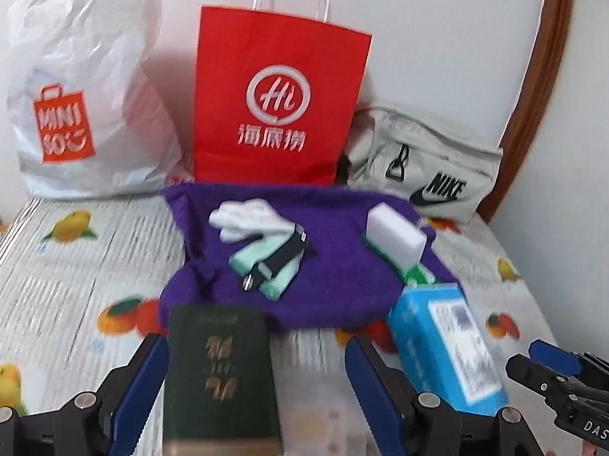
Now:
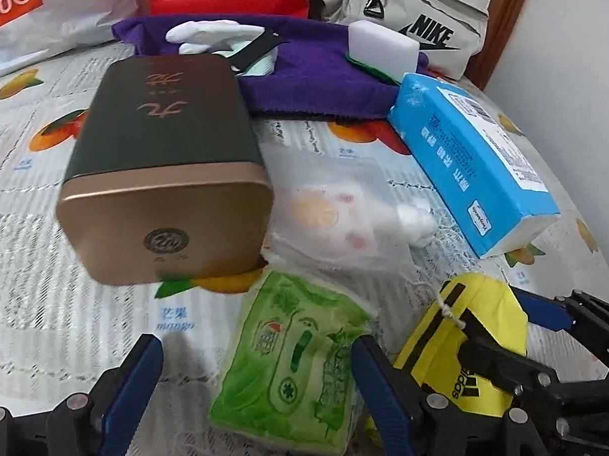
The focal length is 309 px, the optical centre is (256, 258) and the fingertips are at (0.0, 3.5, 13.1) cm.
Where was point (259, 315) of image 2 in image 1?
out of view
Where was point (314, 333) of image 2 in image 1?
out of view
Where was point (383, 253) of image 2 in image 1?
out of view
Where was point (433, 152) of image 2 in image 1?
[412, 361]
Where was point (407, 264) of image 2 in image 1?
out of view
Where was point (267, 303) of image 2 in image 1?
out of view
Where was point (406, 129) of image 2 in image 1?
[397, 332]
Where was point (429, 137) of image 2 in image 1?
[411, 349]
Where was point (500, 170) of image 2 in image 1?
[455, 391]
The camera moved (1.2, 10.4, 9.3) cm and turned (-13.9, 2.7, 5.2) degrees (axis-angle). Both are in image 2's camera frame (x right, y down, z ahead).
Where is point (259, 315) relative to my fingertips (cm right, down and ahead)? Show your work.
In image 1: out of view, so can't triangulate
Estimated depth ≈ 11.4 cm
Right of the camera = (x - centre x) * depth / focal length = (259 - 256) * 11.4 / 309 = 0.1 cm
Down from the camera = (y - centre y) * depth / focal length = (315 - 258) * 11.4 / 309 = 2.1 cm
Offset = (right, down, depth) - fingertips = (0.1, 2.1, 11.4) - (0.0, 3.5, 13.1) = (0.1, -1.4, -1.7) cm
Is that point where the fingertips would close? maybe
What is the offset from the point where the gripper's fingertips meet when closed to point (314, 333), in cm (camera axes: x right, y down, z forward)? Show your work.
In image 1: out of view, so can't triangulate
Estimated depth ≈ 11.1 cm
Right of the camera = (x - centre x) * depth / focal length = (314 - 256) * 11.1 / 309 = 2.1 cm
Down from the camera = (y - centre y) * depth / focal length = (333 - 258) * 11.1 / 309 = 2.7 cm
Offset = (right, down, depth) - fingertips = (2.1, 2.7, 11.1) - (0.0, 3.5, 13.1) = (2.1, -0.8, -2.0) cm
Is that point where the fingertips would close? maybe
